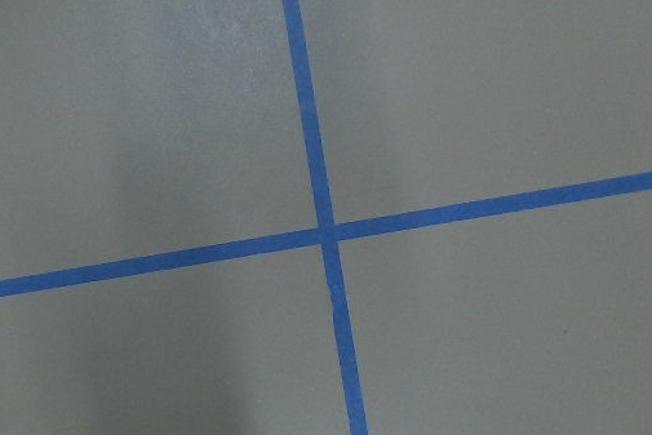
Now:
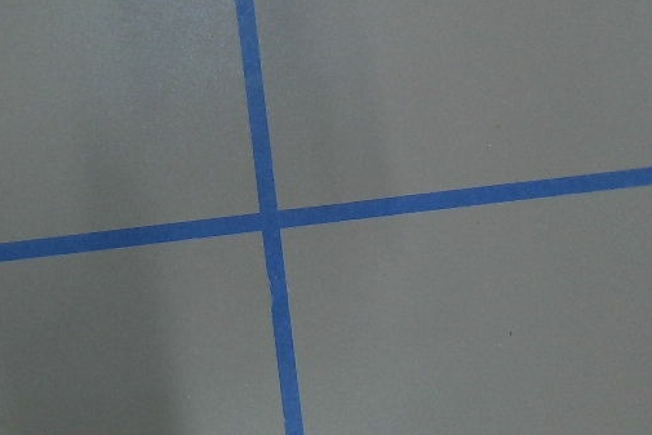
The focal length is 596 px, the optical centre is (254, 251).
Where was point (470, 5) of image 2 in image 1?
[509, 22]
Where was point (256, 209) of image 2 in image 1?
[314, 224]
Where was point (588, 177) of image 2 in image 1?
[633, 179]
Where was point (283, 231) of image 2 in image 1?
[340, 244]
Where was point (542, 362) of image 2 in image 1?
[597, 359]
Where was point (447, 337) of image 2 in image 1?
[502, 338]
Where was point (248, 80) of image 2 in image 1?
[301, 105]
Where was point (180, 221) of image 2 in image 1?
[244, 238]
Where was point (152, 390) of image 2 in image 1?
[225, 396]
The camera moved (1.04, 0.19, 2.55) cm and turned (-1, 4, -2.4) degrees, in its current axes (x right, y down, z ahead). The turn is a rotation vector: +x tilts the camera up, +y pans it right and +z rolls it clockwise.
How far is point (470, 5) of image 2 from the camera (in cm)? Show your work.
In image 1: (509, 22)
Lens distortion: small
Without the rotation = (509, 22) rotated by (1, -4, 2.4) degrees = (472, 26)
Shift in y = 26 - 5 = 21 px
Pixels from centre = 26 - 251 = -225 px
Depth = (focal length * move down - pixels from centre * move ahead) / shift = (596 * 0.19 - (-225) * 2.55) / 21 = (113.24 - (-573.75)) / 21 = 686.99 / 21 = 32.7 cm
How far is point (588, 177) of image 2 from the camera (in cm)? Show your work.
In image 1: (633, 179)
Lens distortion: small
Without the rotation = (633, 179) rotated by (1, -4, 2.4) degrees = (580, 186)
Shift in y = 186 - 177 = 9 px, too small to triangulate
Depth by eye: about 33.2 cm
